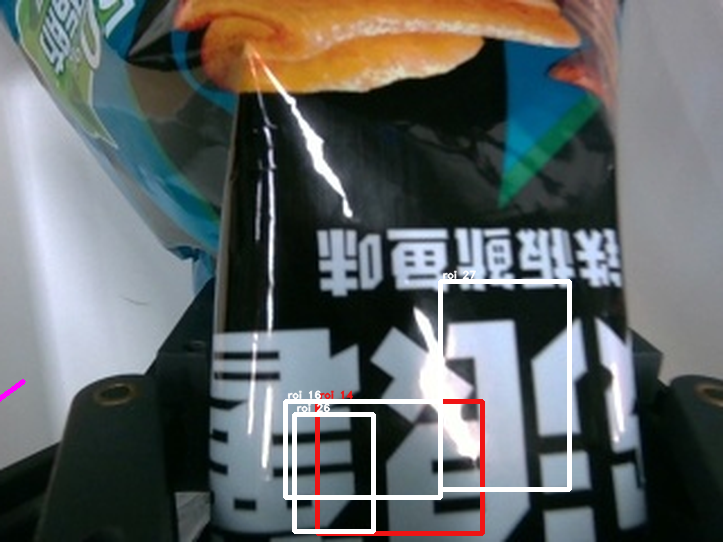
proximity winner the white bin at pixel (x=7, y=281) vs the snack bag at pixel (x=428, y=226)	The snack bag
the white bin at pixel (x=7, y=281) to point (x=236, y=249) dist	11.6 cm
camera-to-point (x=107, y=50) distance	7.2 cm
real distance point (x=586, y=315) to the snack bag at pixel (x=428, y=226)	2.3 cm
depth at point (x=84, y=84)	8.3 cm
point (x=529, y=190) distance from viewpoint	6.4 cm
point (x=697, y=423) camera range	6.7 cm
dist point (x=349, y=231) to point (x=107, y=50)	4.8 cm
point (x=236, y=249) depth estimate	6.1 cm
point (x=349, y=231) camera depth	6.0 cm
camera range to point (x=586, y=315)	6.3 cm
